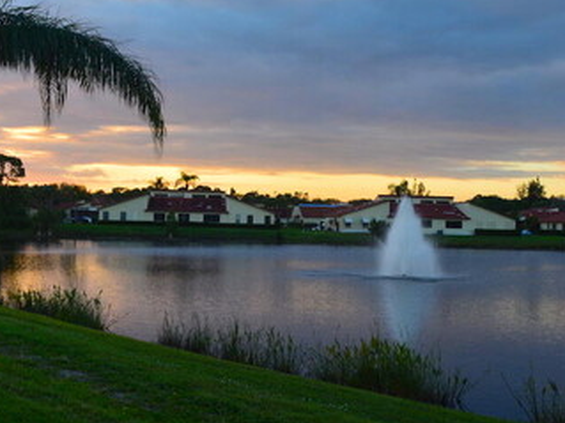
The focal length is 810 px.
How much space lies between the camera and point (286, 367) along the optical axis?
1620 cm

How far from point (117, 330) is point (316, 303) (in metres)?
9.81

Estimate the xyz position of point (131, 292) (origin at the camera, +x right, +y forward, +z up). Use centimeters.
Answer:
(-591, 3137, -320)

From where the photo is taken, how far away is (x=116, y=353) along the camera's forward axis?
1194 cm

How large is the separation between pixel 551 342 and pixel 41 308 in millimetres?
13851

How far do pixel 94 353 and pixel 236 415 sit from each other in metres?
3.75

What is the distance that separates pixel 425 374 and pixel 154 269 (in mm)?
29968

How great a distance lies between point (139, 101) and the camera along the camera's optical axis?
55.1ft

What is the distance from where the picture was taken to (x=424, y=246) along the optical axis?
2179 inches

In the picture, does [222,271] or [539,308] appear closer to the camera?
[539,308]

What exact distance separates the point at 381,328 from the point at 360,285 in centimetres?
1361

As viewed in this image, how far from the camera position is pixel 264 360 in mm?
16873

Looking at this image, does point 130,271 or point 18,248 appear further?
point 18,248

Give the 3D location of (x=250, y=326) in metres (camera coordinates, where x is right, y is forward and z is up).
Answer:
(-0.92, 22.84, -3.23)

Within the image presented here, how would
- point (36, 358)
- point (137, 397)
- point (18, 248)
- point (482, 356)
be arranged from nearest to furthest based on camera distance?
point (137, 397) < point (36, 358) < point (482, 356) < point (18, 248)

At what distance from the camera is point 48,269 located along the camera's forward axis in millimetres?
42715

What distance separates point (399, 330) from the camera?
23.6 metres

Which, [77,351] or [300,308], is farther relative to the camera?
[300,308]

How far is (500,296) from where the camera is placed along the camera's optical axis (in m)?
34.9

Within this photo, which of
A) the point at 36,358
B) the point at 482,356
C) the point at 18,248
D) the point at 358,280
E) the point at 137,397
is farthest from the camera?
the point at 18,248

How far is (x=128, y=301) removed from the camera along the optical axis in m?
28.2

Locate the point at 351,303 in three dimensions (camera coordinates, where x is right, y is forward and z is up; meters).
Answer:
(2.45, 29.97, -3.34)

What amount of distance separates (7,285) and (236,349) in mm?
18334
